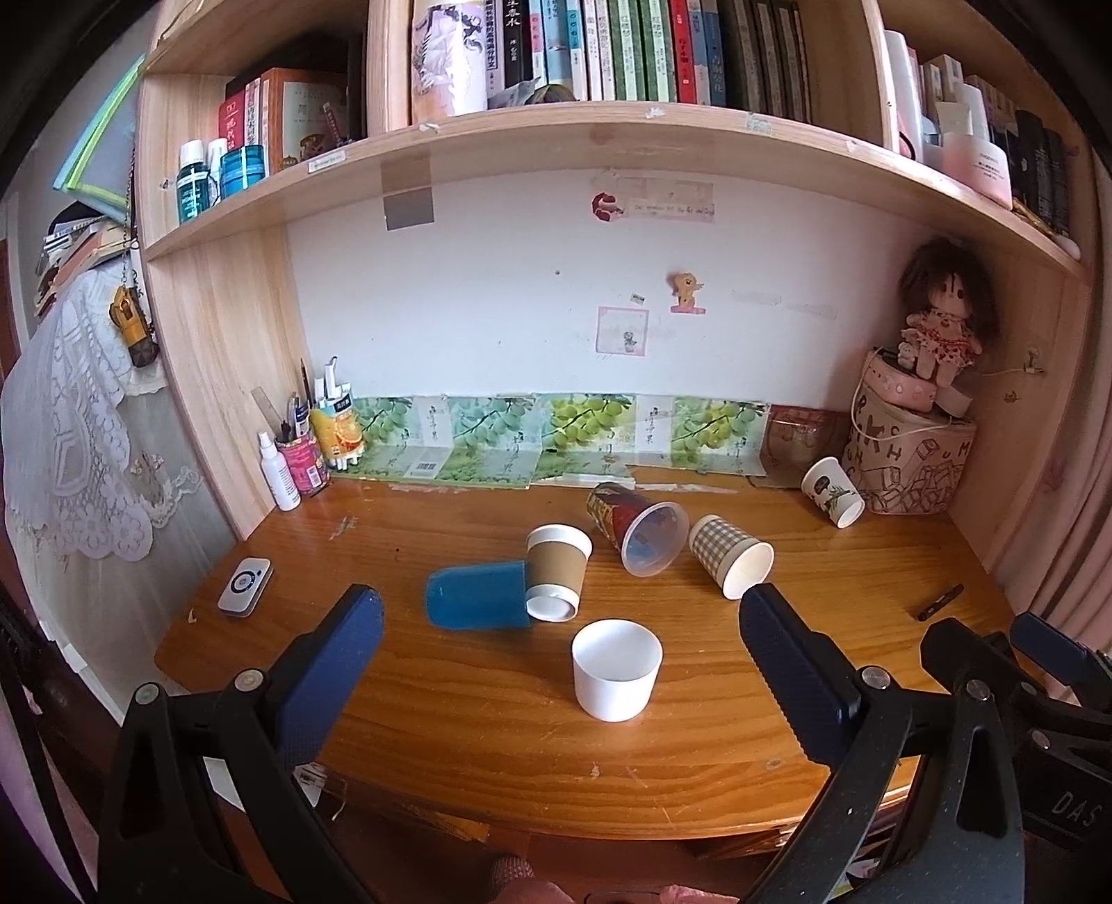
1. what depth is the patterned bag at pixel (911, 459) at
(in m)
0.461
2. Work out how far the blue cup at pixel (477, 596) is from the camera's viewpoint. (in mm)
390
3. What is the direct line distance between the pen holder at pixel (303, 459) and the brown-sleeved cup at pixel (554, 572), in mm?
466
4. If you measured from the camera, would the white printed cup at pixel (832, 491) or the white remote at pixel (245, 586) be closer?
white remote
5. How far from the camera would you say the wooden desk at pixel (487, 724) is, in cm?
32.4
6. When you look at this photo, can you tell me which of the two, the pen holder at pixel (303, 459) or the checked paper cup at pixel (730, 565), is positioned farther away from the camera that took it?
pen holder
